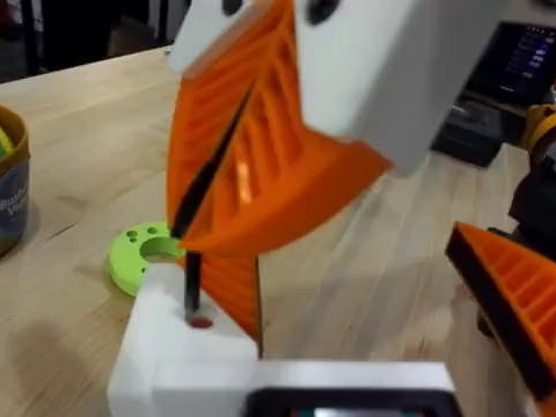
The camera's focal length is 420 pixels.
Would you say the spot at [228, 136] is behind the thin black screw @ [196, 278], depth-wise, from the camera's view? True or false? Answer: True.
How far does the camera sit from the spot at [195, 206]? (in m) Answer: About 0.142 meters from the camera.
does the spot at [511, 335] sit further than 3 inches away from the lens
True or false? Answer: True.
